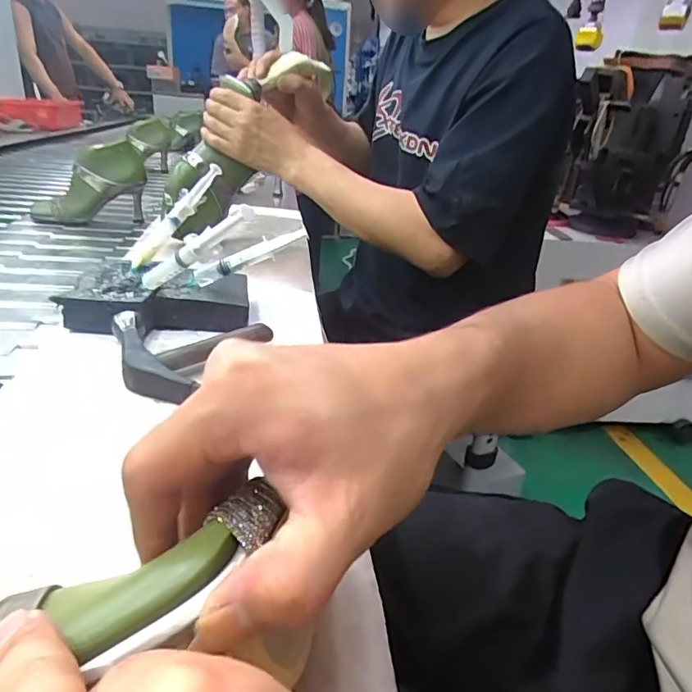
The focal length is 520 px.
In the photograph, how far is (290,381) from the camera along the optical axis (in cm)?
18.3

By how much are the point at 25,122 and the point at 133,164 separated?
1644mm

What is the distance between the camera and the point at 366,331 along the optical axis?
3.020 feet

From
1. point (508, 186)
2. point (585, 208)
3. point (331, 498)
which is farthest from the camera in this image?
point (585, 208)

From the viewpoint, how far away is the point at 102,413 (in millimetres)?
411

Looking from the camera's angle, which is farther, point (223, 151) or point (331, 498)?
point (223, 151)

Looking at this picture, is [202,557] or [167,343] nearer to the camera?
[202,557]

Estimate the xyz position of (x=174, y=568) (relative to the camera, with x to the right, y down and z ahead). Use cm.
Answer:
(-5.8, 7.5, 17.5)

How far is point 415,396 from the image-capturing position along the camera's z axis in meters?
0.20

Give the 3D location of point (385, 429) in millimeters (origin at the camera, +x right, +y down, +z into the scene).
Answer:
(14, 30, 185)

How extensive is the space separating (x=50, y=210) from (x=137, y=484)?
40.34 inches

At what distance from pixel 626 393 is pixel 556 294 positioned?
0.287 ft

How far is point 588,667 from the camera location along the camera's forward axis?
30.9 cm

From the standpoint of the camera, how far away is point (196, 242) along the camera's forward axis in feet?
1.48

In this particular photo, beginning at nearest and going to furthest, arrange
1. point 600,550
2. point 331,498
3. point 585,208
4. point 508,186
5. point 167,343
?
point 331,498 → point 600,550 → point 167,343 → point 508,186 → point 585,208

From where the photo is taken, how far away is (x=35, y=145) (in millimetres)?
2033

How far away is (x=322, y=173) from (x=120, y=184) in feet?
1.79

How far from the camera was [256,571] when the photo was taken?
0.502ft

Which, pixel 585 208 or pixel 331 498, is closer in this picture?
pixel 331 498

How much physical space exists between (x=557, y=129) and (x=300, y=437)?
647mm

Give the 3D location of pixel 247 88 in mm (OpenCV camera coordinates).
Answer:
(-137, -357, 717)

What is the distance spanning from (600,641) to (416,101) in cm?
68.6

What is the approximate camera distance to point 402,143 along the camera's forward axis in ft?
2.61
